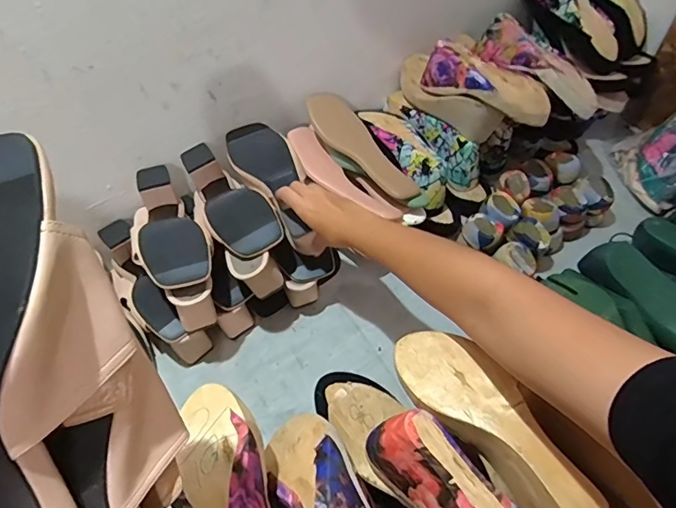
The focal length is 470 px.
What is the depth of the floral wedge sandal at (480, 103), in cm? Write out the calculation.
Endpoints: (406, 59), (543, 126)
Actual size ≈ 25.0 cm
Size in the image = √((543 − 406)² + (126 − 59)²) = 153 px
Depth = focal length × actual size / size in the image = 470 × 25.0 / 153 = 76.8 cm
